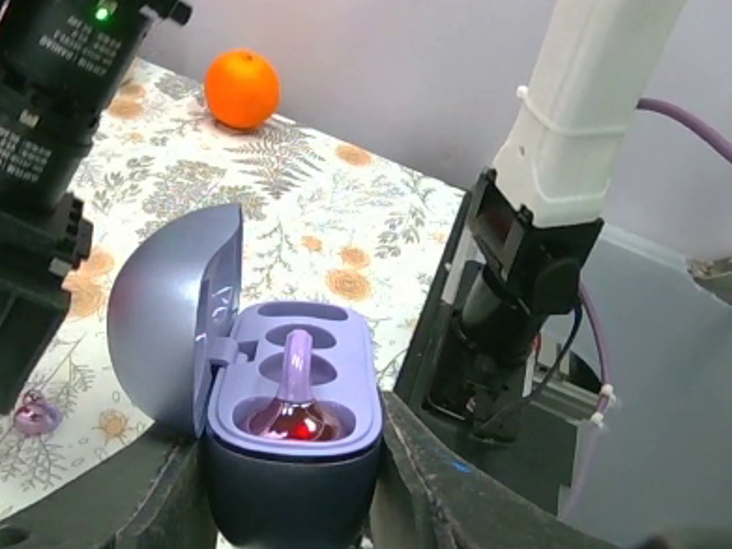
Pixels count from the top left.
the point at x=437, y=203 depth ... 759 millimeters
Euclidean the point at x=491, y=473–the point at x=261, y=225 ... 284 millimeters
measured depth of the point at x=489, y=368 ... 569 millimeters
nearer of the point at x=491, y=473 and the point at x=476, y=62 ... The point at x=491, y=473
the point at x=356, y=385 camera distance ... 121 millimeters
